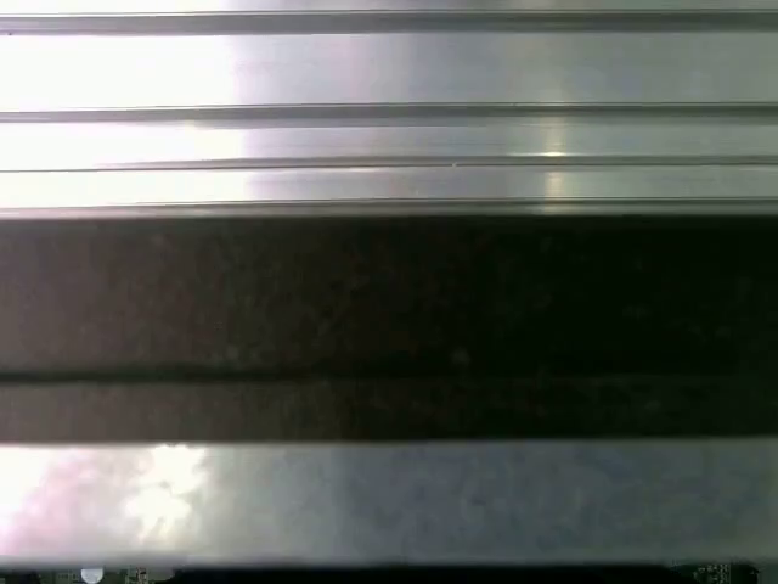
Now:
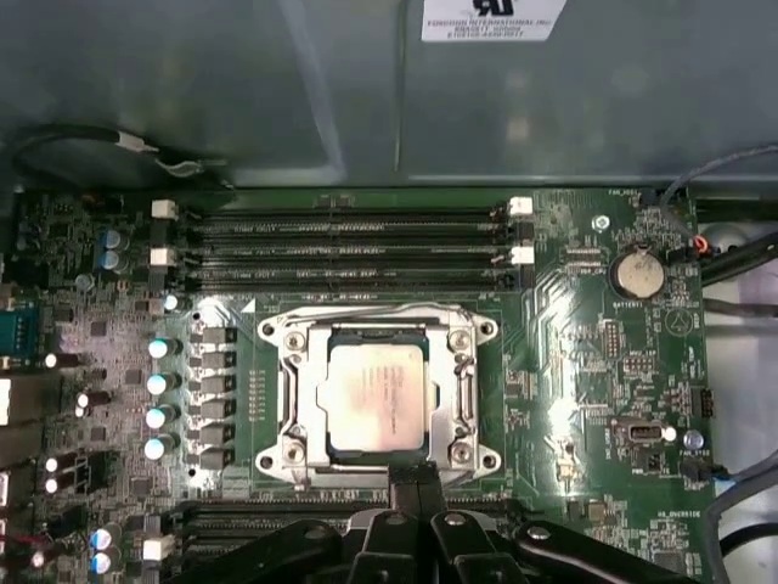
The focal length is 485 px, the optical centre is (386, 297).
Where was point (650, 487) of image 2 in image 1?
out of view
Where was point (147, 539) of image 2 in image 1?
out of view
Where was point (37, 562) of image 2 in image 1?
out of view
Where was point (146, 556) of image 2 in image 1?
out of view
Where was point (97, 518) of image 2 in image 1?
out of view
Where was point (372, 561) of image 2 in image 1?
on the gripper
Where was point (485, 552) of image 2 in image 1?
on the gripper
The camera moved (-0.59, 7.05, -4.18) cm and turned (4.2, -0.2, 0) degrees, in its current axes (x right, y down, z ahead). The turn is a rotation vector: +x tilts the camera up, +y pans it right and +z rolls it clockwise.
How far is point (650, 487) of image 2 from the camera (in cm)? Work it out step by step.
Same point in image 1: out of view, so can't triangulate
Depth ≈ 20.2 cm
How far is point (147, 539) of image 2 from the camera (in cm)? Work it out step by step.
Same point in image 1: out of view, so can't triangulate
Depth ≈ 18.3 cm
